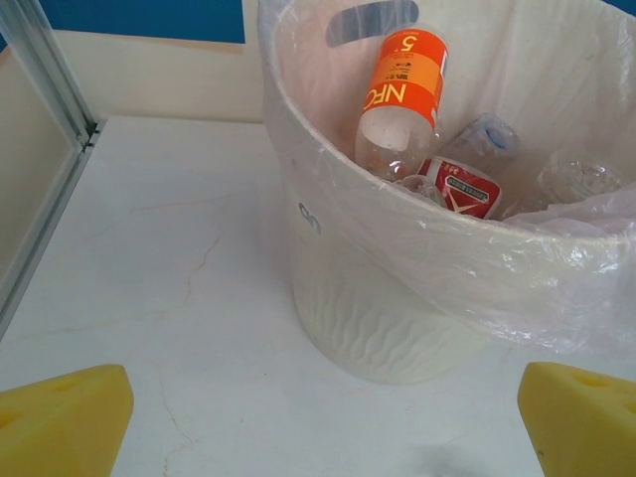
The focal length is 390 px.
Q1. Point x=495, y=301 is how far from point x=172, y=206? (in inches)
A1. roughly 17.6 inches

Q2. Point x=207, y=272 is how far from point x=452, y=107? (in inches)
A2. roughly 12.8 inches

Q3. Point x=521, y=220 is how far from point x=285, y=422? (in inches)
A3. roughly 11.9 inches

Q4. Is point x=172, y=206 in front of point x=70, y=333, as seen from the camera?
A4. no

Q5. Please compare point x=521, y=220 and point x=285, y=422 and say which is nearer to the camera.
A5. point x=521, y=220

Q6. Between point x=207, y=272 and point x=452, y=107, what's closest to the camera?
A6. point x=452, y=107

